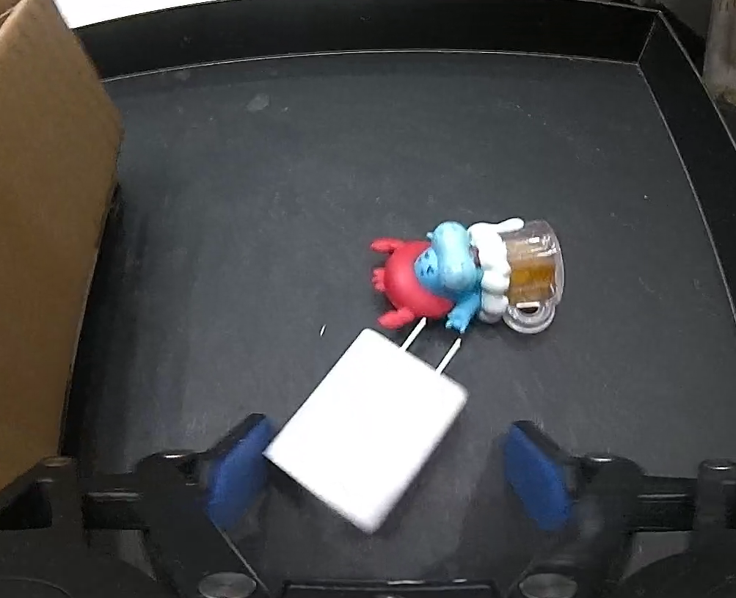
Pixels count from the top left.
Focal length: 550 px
Need the closer of pixel (x=305, y=355) and pixel (x=591, y=140) to the camera. Reply in plain English.
It looks like pixel (x=305, y=355) is nearer.

Need the closer of pixel (x=50, y=26) and pixel (x=544, y=126) to the camera. Reply in plain English.
It looks like pixel (x=50, y=26) is nearer.

Need the closer of pixel (x=254, y=45) and pixel (x=582, y=231) to the camera. Reply in plain English.
It looks like pixel (x=582, y=231) is nearer.

